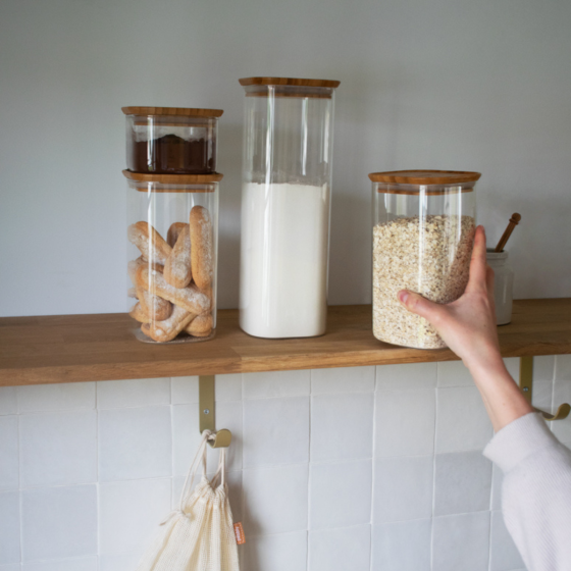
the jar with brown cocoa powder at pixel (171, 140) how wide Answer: 9.4 centimetres
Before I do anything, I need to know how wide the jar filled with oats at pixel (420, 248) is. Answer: 10.3 centimetres
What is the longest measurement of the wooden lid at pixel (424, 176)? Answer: 11.8 centimetres
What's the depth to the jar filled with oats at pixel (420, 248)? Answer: 98.0 centimetres
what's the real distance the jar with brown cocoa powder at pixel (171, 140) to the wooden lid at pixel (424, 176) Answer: 27.1 centimetres
